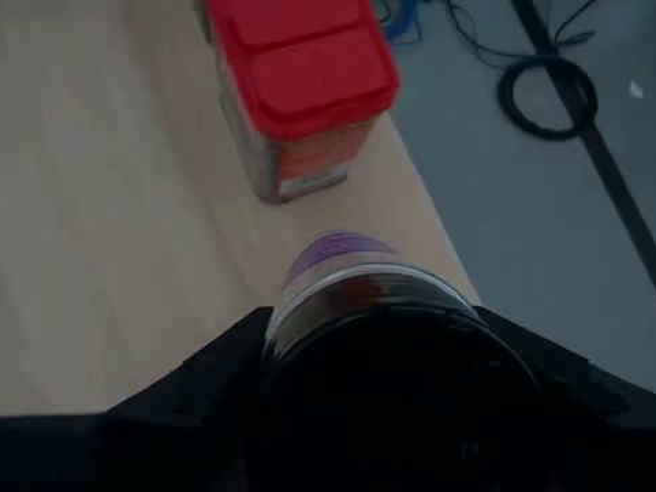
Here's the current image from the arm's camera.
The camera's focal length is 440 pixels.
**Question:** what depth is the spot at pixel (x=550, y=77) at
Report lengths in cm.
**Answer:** about 134.5 cm

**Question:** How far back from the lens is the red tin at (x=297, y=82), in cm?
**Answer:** about 12.5 cm

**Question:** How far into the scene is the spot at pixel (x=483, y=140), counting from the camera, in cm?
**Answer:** about 127.1 cm

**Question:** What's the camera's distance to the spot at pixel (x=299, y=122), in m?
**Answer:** about 0.127 m

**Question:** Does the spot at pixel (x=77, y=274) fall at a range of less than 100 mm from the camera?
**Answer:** no

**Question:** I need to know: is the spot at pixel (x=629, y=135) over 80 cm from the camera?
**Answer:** yes

